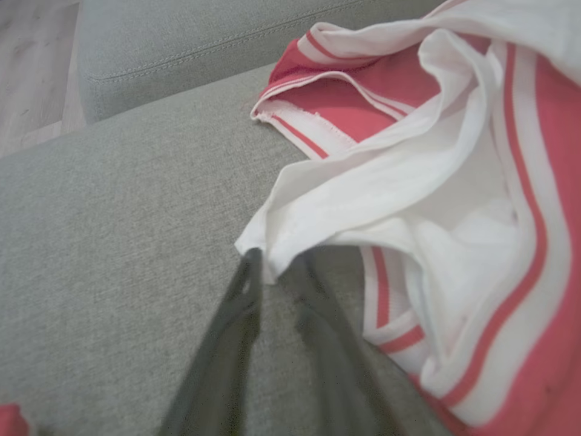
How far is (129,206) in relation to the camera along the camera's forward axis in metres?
0.144

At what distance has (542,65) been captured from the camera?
11.7 cm

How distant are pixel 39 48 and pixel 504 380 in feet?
6.038

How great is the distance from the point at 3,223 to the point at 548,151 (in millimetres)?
258

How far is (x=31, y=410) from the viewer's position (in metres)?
0.092

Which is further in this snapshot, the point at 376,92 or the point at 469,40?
the point at 376,92

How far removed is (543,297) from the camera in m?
0.075

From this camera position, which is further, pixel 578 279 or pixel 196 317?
pixel 196 317

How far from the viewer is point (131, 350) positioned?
0.330 ft

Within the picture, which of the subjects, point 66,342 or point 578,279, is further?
point 66,342

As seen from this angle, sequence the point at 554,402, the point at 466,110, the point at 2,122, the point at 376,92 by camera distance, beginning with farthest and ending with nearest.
1. the point at 2,122
2. the point at 376,92
3. the point at 466,110
4. the point at 554,402

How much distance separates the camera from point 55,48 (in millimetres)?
1216

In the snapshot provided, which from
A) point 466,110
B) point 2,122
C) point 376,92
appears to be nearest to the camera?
point 466,110

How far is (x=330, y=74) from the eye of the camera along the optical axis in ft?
0.534

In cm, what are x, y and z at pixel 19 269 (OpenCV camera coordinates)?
(-12.9, 2.4, 13.0)

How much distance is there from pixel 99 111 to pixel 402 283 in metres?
0.391

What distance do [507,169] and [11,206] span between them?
0.808ft

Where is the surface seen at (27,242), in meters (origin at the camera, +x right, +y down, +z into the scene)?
(-0.133, 0.012, 0.140)

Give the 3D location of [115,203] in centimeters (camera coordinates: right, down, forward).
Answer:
(-9.0, -0.8, 14.7)

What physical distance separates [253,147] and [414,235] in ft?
0.324

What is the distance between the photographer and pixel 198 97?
0.210 m

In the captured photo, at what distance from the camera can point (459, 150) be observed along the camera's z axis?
0.319 ft

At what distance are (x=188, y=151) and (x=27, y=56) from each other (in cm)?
166.9
